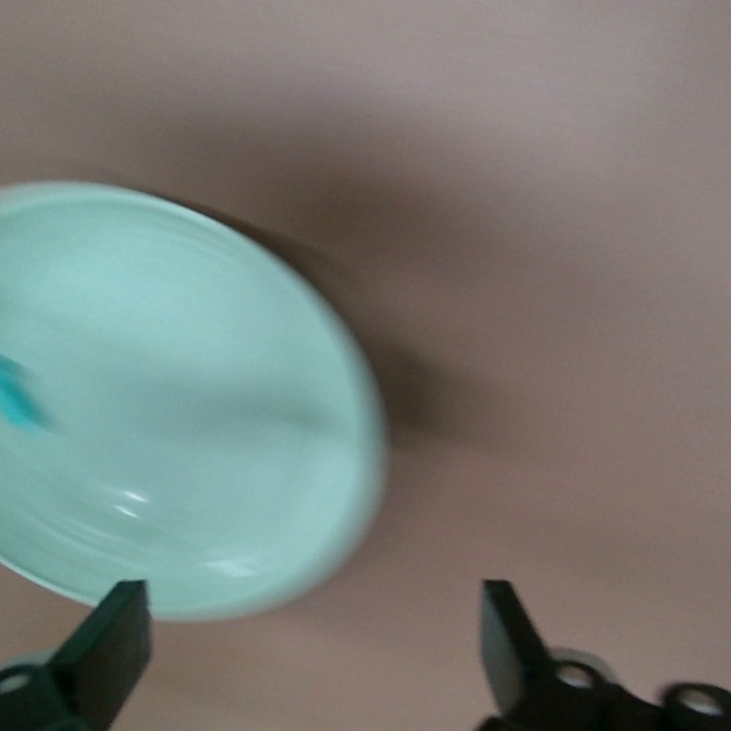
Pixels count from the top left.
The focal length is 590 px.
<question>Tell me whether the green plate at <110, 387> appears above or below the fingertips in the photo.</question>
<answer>Above.</answer>
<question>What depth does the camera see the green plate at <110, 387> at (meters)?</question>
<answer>0.247 m.</answer>
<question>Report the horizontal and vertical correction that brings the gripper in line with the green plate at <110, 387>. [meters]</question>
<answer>0.092 m to the left; 0.048 m up.</answer>
